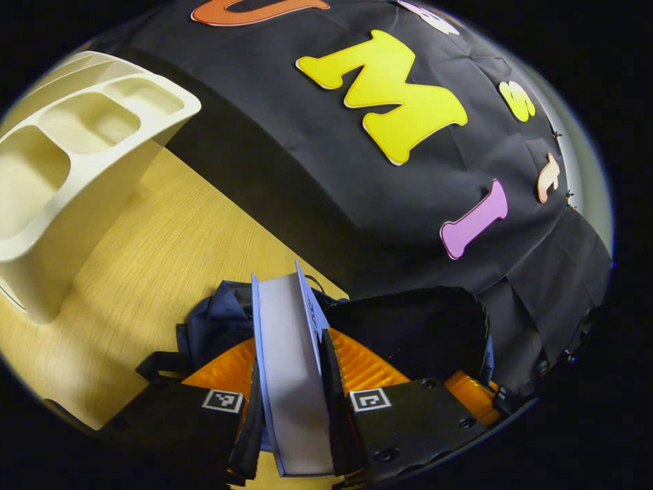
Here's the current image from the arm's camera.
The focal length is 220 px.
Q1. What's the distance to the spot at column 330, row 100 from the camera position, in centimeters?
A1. 34.2cm

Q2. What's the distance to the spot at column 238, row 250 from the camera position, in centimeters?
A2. 37.2cm

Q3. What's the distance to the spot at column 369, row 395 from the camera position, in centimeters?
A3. 6.4cm

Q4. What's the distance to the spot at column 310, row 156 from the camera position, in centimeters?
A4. 40.3cm

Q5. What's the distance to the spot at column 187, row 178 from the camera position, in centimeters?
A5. 34.8cm

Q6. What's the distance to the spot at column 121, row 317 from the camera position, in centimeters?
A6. 12.4cm

